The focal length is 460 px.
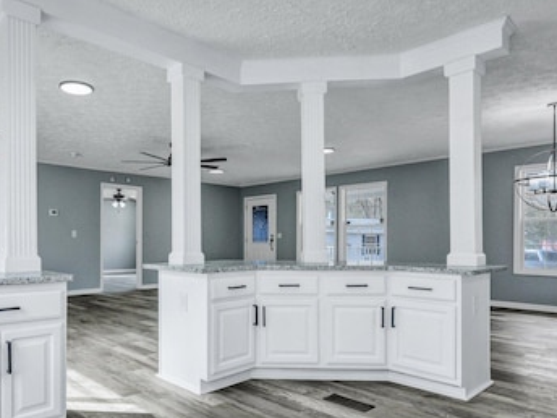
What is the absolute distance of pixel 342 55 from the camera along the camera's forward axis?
380cm

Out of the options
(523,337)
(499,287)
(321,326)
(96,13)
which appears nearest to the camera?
(96,13)

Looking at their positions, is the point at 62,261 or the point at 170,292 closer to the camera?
the point at 170,292

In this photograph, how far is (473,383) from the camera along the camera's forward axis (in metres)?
3.23

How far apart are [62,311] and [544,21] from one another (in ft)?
11.6

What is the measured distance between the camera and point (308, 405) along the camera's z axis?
112 inches

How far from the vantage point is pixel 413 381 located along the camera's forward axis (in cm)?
332

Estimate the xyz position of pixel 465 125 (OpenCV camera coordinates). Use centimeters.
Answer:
(128, -57, 347)

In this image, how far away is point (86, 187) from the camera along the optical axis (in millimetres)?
8098

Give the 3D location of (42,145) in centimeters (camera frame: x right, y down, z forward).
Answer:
(-340, -92, 623)

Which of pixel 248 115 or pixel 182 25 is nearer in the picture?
pixel 182 25

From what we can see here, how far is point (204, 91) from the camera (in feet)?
14.0

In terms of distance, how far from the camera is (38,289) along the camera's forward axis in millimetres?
2126

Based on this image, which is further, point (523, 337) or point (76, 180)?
point (76, 180)

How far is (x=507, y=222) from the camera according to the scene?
24.3ft

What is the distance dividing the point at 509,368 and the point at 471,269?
4.21ft

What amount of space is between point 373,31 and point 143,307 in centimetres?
488

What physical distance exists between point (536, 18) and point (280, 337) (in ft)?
8.89

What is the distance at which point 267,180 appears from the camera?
10363 millimetres

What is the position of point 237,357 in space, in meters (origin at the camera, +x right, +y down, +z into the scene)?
(-0.31, 1.07, 3.20)

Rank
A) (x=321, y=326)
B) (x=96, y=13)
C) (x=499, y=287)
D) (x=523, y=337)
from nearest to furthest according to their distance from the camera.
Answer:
(x=96, y=13) < (x=321, y=326) < (x=523, y=337) < (x=499, y=287)

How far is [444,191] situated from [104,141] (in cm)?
545

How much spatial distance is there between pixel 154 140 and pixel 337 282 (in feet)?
12.6
